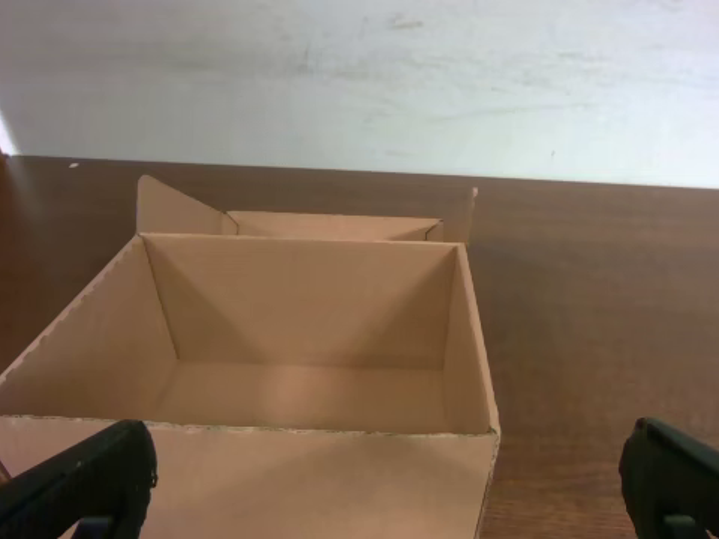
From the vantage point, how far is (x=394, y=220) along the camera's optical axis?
418 millimetres

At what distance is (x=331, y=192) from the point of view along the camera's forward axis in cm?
57.3

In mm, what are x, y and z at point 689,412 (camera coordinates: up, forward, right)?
(-91, 291, 210)

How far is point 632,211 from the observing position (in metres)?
0.516

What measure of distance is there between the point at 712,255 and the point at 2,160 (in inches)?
33.56

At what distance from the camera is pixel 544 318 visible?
372mm

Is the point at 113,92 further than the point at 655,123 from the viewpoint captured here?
Yes

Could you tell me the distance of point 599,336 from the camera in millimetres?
353

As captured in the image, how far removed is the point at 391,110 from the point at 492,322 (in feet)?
1.049

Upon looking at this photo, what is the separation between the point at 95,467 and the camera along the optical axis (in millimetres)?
80

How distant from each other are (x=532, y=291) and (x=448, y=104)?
272 mm

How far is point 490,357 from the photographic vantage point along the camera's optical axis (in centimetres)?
34.0

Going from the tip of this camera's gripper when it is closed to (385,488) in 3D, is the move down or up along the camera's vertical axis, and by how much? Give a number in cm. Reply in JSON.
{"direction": "down", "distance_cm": 4.9}

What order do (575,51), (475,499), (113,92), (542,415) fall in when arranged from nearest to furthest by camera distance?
1. (475,499)
2. (542,415)
3. (575,51)
4. (113,92)

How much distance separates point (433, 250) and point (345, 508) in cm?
14.4

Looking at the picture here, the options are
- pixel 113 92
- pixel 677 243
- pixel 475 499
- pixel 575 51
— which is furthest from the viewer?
pixel 113 92

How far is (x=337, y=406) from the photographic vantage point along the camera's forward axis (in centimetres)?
30.9

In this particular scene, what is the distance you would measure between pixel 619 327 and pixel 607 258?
10.2 centimetres

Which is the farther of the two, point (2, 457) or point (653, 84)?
point (653, 84)

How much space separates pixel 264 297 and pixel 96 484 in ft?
0.750

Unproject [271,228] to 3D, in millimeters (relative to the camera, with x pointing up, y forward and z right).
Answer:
(34, 414, -72)

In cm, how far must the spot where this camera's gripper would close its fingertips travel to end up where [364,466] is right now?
9.1

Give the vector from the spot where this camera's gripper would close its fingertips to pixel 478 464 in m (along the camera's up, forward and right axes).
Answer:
(-0.037, 0.077, 0.036)

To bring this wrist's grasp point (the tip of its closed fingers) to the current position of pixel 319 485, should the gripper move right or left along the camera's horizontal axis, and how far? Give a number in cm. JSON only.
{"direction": "left", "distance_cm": 2.2}

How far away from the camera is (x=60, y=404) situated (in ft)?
0.742

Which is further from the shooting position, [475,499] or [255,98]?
[255,98]

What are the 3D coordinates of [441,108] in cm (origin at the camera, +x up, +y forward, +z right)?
(19.1, 57.0, 9.7)
